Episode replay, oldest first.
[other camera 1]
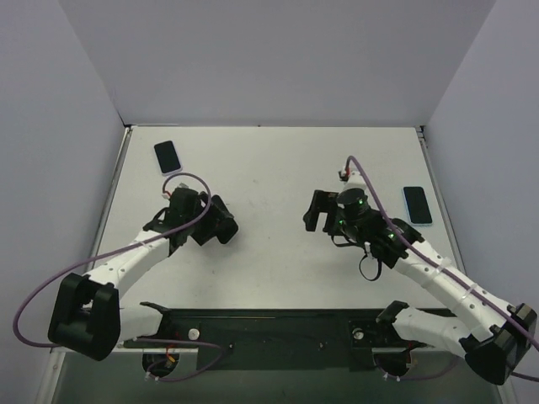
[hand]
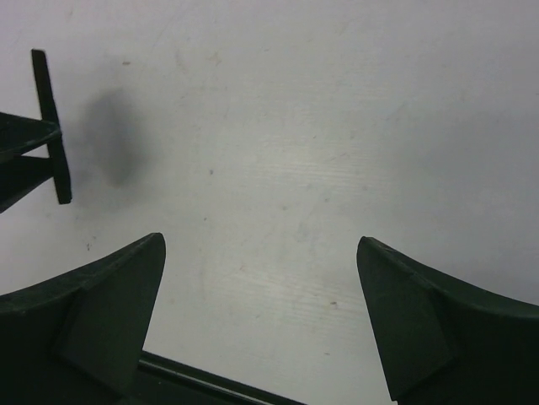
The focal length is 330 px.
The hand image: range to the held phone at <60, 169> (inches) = 12.2
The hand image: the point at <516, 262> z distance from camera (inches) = 10.8
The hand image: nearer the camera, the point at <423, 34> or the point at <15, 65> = point at <423, 34>
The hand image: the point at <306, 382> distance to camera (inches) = 13.0
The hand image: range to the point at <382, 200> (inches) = 12.2
